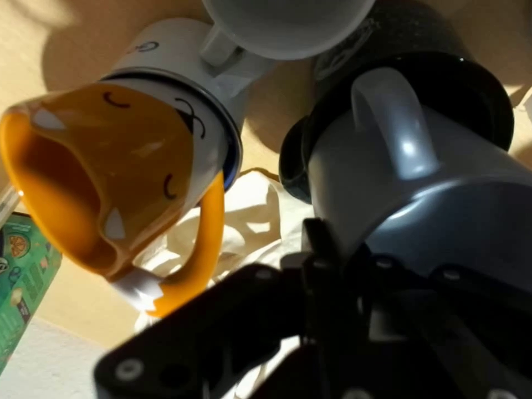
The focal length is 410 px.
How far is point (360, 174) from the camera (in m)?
0.148
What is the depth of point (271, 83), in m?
0.290
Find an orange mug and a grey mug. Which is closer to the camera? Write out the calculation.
Orange mug: pixel (121, 147), depth ≈ 16.3 cm
Grey mug: pixel (421, 192), depth ≈ 12.3 cm
Depths: 12.3 < 16.3
Closer to the camera: grey mug
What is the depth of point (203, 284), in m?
0.217
